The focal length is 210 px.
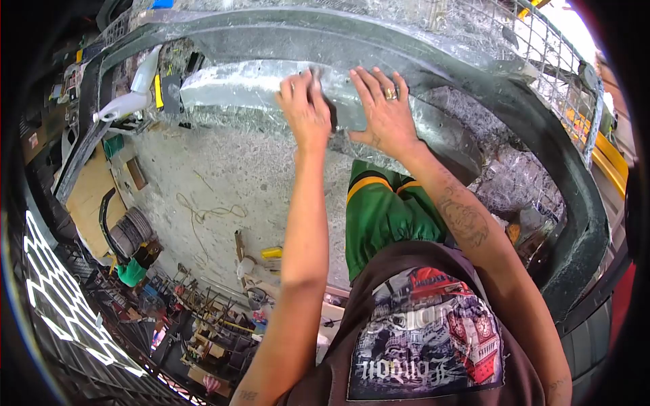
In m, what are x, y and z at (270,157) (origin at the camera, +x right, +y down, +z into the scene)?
(-0.384, -0.387, 1.434)

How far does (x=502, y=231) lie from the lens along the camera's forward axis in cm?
21.2

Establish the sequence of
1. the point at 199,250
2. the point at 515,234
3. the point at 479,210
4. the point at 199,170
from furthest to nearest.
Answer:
the point at 199,250 → the point at 199,170 → the point at 515,234 → the point at 479,210

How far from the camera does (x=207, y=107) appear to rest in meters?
0.487

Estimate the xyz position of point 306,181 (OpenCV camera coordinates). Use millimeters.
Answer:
(-28, -48, 339)

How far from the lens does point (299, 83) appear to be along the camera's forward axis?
0.292 metres

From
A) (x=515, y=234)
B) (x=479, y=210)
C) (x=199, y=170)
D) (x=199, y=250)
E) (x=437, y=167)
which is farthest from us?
(x=199, y=250)

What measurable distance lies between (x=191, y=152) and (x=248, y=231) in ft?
3.183

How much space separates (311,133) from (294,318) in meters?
0.283

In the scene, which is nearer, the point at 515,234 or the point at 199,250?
the point at 515,234

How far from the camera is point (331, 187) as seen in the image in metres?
1.443

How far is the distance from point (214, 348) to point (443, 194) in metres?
4.851

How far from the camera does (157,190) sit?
218.6 centimetres

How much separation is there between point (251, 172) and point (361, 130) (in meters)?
1.363

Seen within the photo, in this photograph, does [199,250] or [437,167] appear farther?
[199,250]

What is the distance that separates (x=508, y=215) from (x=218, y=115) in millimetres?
871

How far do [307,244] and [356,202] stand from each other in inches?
12.35

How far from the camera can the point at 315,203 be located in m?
0.341

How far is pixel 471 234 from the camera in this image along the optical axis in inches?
9.60

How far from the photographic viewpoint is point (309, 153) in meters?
0.336

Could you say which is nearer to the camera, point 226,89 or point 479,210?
point 479,210

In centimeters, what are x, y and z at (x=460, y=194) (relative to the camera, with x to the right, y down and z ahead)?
(20.9, -2.6, 26.8)

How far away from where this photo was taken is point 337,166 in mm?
1343
